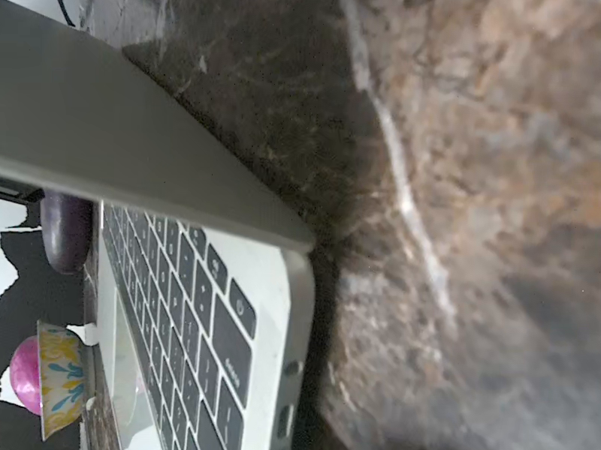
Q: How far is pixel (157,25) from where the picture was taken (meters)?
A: 0.227 meters, roughly.
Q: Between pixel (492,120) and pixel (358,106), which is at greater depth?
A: Looks like pixel (358,106).
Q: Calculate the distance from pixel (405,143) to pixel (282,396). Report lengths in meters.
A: ~0.056 meters
